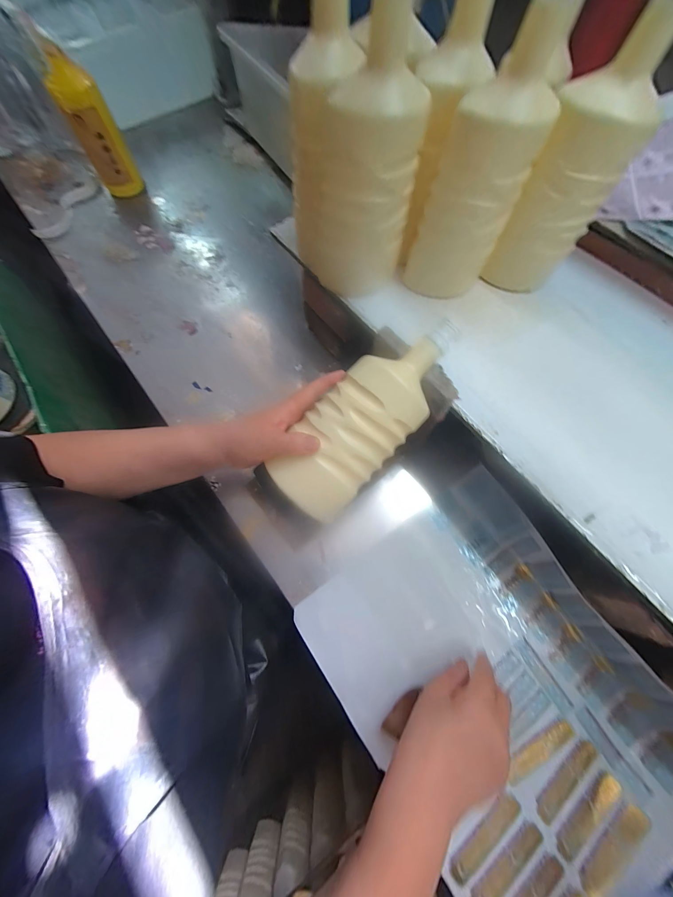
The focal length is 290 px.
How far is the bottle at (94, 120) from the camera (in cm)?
55.8
